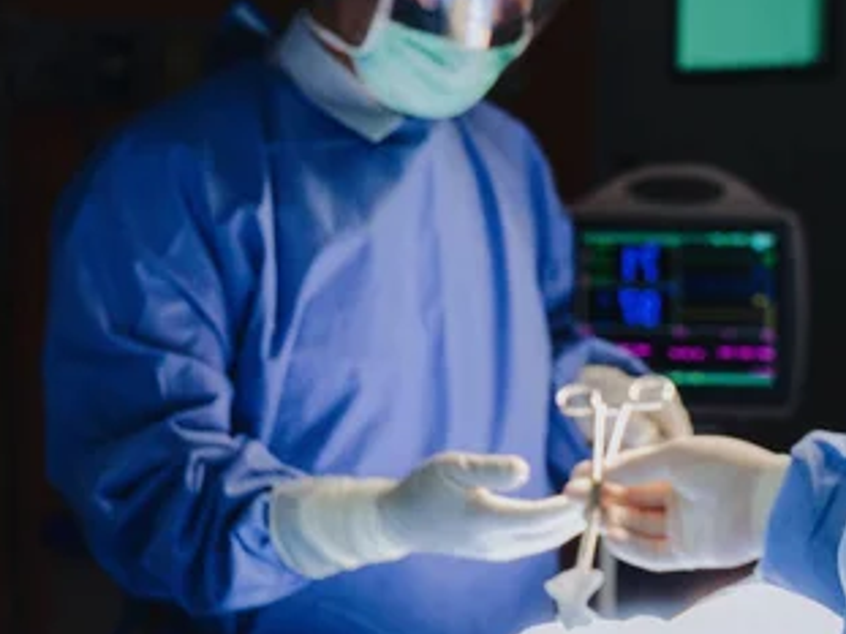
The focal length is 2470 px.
Operator: Which thing is bigger actually, the white latex glove seen at (417, 515) or the white surgical clamp?
Robot: the white latex glove
